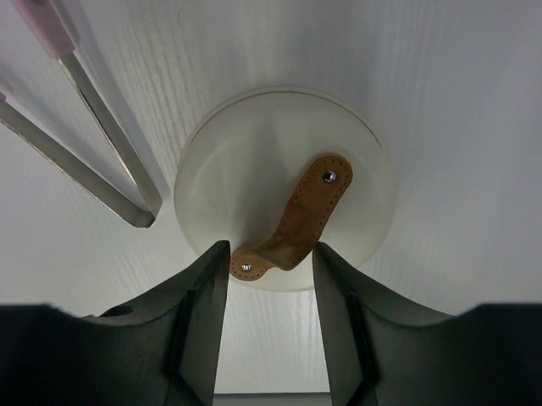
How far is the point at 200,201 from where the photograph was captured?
0.504ft

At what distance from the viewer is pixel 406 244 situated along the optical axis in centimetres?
18.9

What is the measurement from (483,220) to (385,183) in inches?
2.71

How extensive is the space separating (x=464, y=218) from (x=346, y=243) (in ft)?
0.226

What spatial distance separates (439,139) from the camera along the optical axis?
0.154m

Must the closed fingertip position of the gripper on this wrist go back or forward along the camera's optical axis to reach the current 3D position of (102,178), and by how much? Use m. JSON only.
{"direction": "forward", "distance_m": 0.022}

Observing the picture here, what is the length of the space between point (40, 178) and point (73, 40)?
7.6 centimetres

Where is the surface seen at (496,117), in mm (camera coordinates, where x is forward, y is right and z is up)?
(147, 100, 40)

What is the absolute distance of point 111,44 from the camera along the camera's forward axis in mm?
136

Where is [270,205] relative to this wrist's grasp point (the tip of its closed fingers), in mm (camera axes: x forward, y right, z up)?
(2, 0, 20)

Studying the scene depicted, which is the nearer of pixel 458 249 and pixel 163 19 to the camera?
pixel 163 19

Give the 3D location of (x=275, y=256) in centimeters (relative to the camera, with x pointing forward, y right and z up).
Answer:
(15.2, 0.1, -2.3)

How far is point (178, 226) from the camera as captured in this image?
0.186 metres

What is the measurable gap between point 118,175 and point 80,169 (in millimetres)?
18

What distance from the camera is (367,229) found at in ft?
0.535

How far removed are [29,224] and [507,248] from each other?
0.906 feet

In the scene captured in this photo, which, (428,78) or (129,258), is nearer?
(428,78)

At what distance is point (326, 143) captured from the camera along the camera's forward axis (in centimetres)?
13.8

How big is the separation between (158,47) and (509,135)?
0.161 m

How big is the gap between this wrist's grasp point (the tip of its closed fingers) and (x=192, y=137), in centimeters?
6.4

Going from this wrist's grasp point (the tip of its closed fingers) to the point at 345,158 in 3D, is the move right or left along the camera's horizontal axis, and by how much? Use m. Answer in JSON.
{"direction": "right", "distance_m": 0.032}

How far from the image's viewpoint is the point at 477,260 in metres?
0.195

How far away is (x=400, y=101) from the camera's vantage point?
0.145 metres

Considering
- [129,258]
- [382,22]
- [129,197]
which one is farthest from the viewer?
[129,258]

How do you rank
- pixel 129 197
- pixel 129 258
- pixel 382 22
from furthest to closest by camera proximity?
pixel 129 258 → pixel 129 197 → pixel 382 22

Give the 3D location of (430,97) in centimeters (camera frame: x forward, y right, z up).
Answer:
(14.4, 6.8, 4.8)

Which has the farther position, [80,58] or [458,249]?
[458,249]
